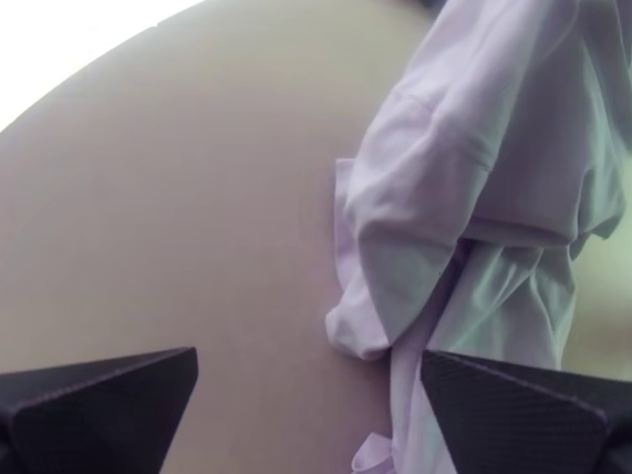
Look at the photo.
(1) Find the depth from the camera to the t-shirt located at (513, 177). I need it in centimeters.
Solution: I'd estimate 15.8 cm.
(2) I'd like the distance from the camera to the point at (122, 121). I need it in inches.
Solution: Maybe 11.5 in.
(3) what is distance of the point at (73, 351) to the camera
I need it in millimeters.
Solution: I'd say 225 mm.
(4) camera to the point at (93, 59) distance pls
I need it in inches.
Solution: Depth: 12.4 in.
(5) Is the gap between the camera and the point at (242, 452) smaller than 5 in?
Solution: No.
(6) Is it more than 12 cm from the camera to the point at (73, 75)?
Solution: Yes.
